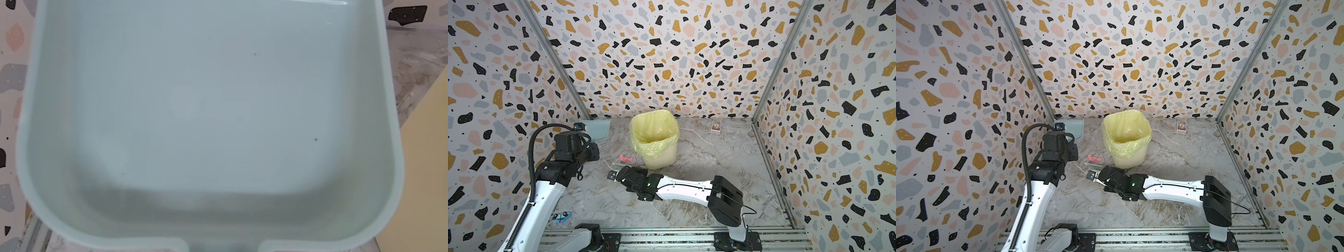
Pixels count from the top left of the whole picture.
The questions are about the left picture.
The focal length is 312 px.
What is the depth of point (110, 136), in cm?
11.6
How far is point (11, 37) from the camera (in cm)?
39.2
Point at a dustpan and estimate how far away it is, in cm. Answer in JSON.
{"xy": [209, 95], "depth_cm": 12.2}
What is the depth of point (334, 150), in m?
0.123
